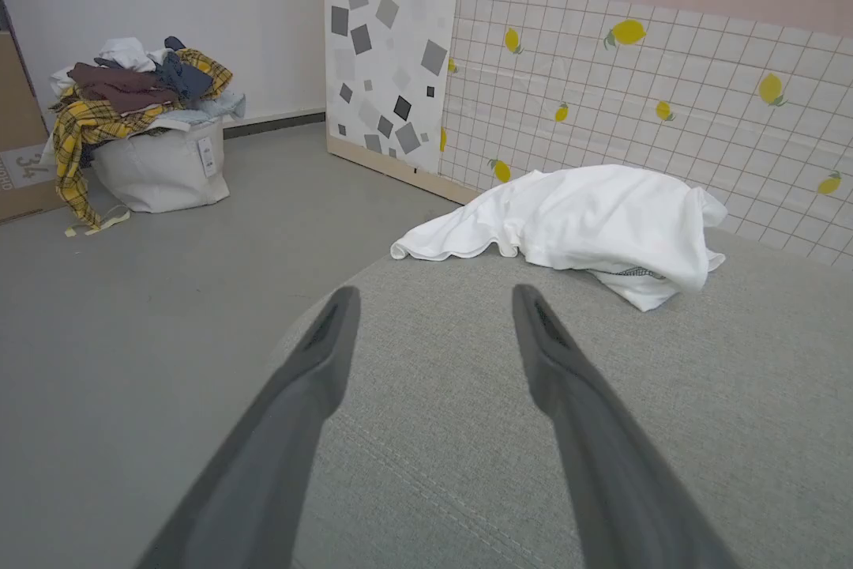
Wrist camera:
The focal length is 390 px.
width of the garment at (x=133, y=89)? 103mm
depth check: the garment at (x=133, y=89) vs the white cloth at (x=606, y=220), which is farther The garment
